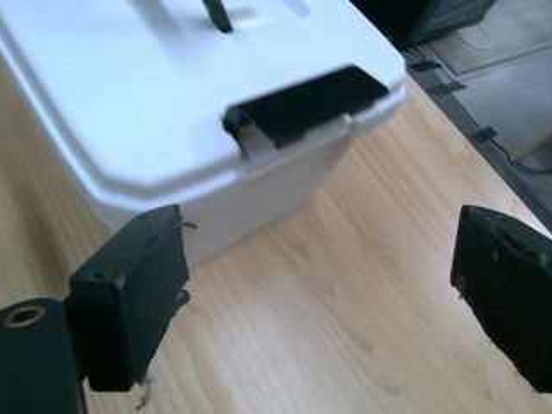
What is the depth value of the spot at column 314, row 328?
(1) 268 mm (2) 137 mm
(1) 268 mm
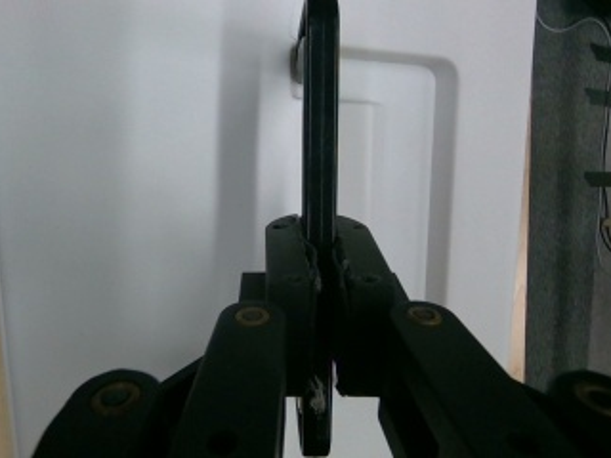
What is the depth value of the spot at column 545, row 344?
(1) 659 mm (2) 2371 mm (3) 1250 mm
(3) 1250 mm
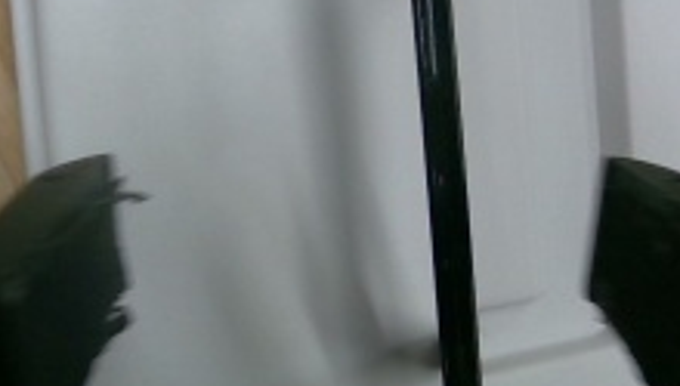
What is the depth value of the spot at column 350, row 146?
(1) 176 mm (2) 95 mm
(1) 176 mm
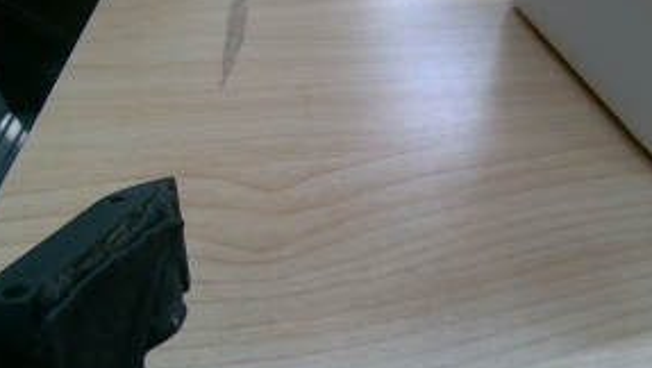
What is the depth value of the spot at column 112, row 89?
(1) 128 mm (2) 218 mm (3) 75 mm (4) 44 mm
(2) 218 mm
